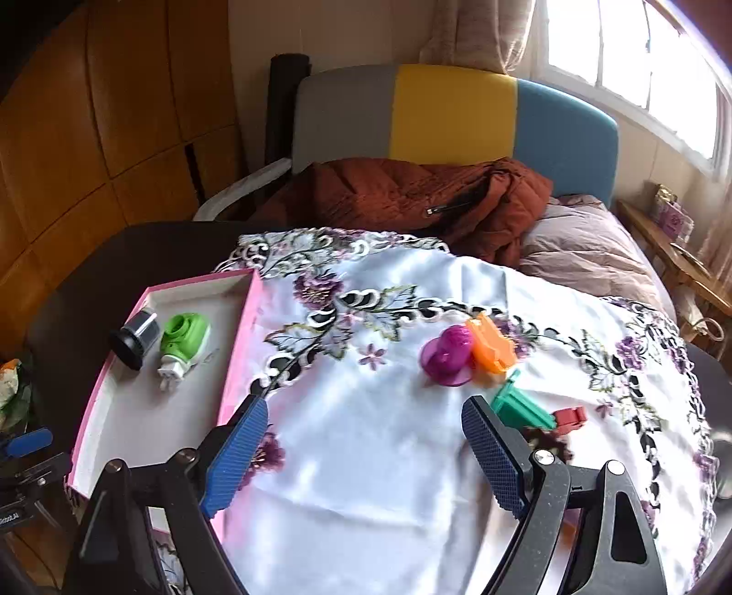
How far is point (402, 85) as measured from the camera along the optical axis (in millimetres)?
643

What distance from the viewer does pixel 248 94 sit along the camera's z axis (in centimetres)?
98.0

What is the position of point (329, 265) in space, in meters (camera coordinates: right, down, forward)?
(-0.047, -0.075, 0.375)

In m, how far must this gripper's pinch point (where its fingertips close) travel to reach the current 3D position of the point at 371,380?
0.122

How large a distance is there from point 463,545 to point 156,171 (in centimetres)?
134.2

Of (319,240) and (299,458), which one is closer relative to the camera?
(299,458)

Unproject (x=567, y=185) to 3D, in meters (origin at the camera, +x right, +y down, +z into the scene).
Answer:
(0.616, -0.411, 0.616)

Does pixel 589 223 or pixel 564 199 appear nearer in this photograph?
pixel 589 223

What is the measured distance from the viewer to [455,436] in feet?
0.701

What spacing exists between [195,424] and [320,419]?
0.393 feet

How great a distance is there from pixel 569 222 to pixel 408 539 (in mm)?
666

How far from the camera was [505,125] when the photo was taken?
1.971 ft

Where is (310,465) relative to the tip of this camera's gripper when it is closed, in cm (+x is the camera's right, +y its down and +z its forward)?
(-4.3, 7.6, 6.6)

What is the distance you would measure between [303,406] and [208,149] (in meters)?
1.325

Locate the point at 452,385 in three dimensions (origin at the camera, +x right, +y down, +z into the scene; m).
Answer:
(0.082, 0.060, 0.248)

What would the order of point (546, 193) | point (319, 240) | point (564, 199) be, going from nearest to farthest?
point (319, 240) → point (546, 193) → point (564, 199)

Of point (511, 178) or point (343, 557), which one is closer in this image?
point (343, 557)

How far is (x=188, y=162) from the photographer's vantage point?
0.914 metres

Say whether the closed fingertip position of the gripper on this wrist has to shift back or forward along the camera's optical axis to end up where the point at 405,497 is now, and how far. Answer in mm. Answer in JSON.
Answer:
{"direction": "forward", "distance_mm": 50}

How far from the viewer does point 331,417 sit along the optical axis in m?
0.225

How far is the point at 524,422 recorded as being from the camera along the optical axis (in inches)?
7.49

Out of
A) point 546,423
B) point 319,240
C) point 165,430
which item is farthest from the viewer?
point 319,240

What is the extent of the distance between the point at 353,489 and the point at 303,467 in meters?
0.043

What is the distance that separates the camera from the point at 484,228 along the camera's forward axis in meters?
0.531

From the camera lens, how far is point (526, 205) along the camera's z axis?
19.92 inches

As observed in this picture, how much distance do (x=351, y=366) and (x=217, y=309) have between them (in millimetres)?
191

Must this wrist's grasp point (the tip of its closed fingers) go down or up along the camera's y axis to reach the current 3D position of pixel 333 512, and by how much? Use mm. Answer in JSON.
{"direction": "down", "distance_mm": 103}
